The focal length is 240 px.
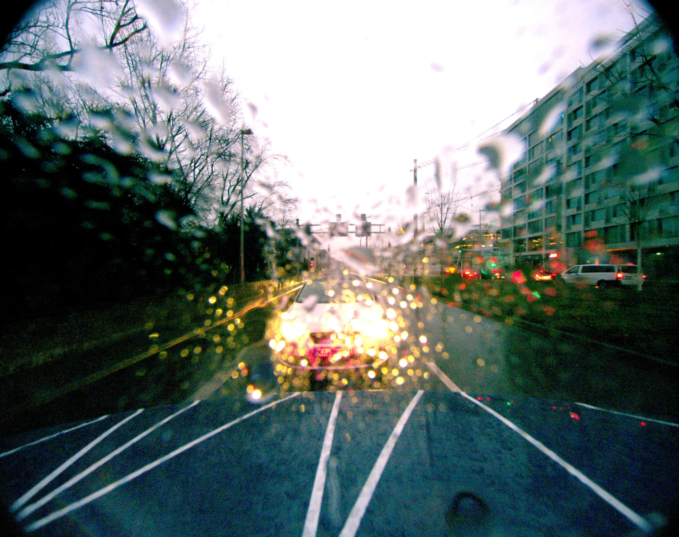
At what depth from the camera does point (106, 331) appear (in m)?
4.69

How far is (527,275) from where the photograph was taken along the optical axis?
24931 millimetres

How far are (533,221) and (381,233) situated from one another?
41284mm

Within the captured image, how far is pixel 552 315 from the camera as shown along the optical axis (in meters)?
7.09

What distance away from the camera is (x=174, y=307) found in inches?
259

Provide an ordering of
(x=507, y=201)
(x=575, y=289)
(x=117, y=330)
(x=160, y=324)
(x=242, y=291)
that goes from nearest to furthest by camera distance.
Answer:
(x=117, y=330), (x=160, y=324), (x=242, y=291), (x=575, y=289), (x=507, y=201)

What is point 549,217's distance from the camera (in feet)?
150

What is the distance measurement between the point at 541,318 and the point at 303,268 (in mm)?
33337

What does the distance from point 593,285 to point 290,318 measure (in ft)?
75.3

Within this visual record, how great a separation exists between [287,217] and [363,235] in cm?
1041

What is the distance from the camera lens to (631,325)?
6.02m

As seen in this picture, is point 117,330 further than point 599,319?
No

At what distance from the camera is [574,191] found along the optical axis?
38.6 metres

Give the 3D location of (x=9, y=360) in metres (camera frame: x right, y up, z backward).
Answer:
(-4.60, -1.24, -3.31)

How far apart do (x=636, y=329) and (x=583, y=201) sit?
45807mm

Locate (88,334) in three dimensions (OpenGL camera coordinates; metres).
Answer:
(-4.59, -1.14, -4.33)

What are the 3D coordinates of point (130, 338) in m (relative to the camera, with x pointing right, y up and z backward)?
(-4.59, -1.47, -5.21)

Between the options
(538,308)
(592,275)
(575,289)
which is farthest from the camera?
(592,275)

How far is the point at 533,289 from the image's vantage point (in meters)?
15.2

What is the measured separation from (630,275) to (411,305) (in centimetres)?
1774

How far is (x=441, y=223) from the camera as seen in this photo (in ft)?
44.5

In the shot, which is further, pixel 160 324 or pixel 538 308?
pixel 538 308

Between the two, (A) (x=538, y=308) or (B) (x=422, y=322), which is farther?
(A) (x=538, y=308)
